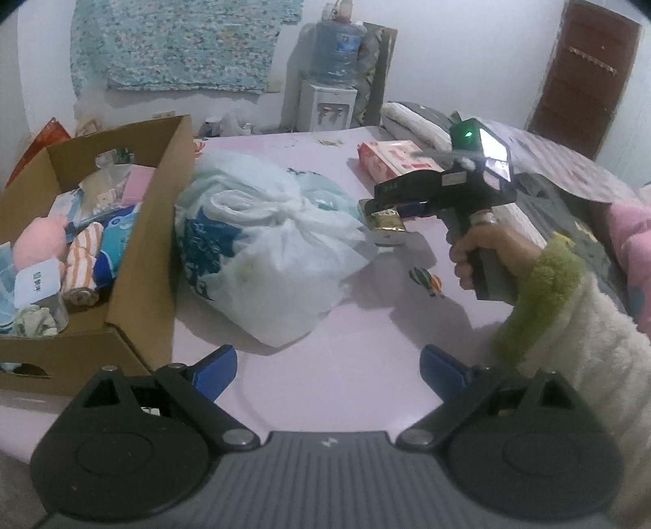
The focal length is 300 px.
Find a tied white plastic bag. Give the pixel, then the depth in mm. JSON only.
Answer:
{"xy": [265, 252], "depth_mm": 258}

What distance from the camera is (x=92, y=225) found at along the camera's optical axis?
12.29 inches

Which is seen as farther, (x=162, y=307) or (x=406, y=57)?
(x=406, y=57)

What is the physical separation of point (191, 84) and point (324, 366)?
1757 mm

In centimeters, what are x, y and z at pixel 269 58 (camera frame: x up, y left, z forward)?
(124.7, 33.7, 138.2)

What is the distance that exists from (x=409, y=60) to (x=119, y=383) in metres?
2.139

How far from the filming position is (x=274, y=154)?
1.830 ft

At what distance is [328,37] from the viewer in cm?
123.8

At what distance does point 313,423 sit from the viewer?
24.3 cm

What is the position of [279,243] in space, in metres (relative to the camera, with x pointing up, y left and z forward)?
(0.031, 0.043, 0.265)

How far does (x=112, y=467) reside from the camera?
4.3 cm

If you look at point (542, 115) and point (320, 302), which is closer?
point (320, 302)

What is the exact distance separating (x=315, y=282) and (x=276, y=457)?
22.2 cm

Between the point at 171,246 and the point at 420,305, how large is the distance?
281mm

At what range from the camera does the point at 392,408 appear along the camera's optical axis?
259mm

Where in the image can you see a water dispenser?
[327,101]

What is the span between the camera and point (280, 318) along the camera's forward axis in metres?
0.269

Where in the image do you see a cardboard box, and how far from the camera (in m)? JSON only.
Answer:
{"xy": [140, 285], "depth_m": 0.197}

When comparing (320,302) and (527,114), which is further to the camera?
(527,114)

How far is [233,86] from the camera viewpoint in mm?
1444
